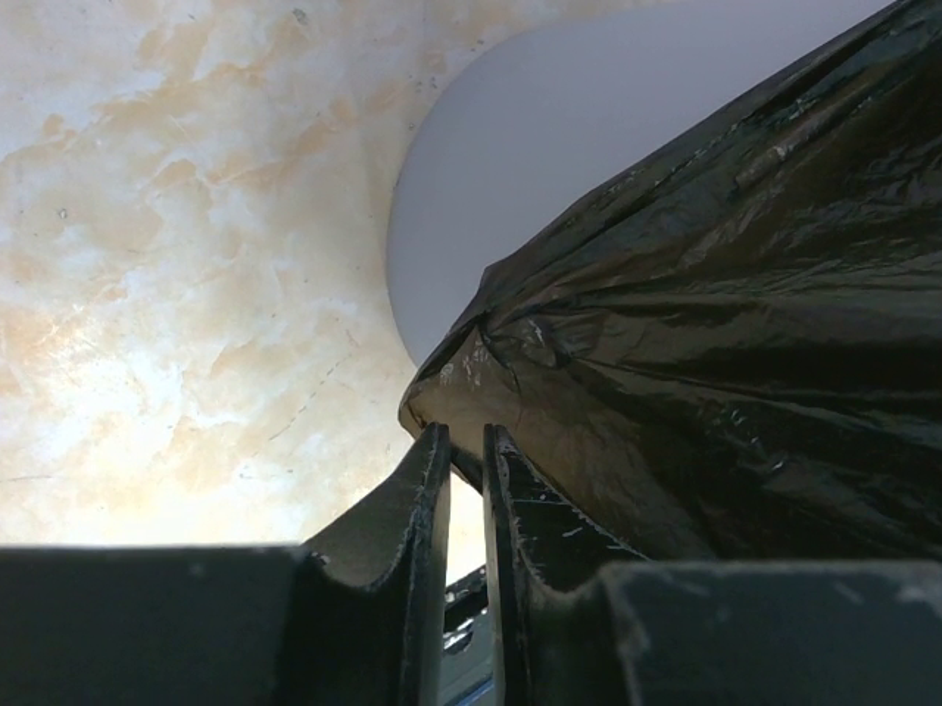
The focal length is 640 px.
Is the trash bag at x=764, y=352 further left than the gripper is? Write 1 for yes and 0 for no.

0

